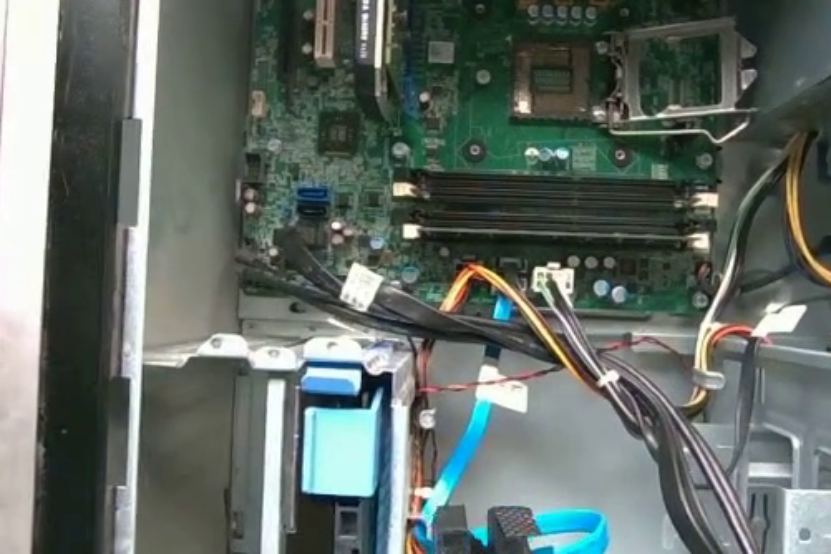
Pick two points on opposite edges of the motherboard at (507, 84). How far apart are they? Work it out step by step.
Actual size ≈ 24.4 cm
Edges: (252, 68), (735, 100)
Size in pixels = √((735 − 252)² + (100 − 68)²) = 484 px
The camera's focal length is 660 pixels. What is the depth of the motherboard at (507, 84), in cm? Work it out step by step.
Depth = focal length × actual size ÷ size in pixels = 660 × 24.4 ÷ 484 = 33.3 cm
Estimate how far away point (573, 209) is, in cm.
33.3
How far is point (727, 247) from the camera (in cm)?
34.0
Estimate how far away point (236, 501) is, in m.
0.355
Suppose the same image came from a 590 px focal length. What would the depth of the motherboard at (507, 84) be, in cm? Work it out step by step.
Depth = focal length × actual size ÷ size in pixels = 590 × 24.4 ÷ 484 = 29.7 cm
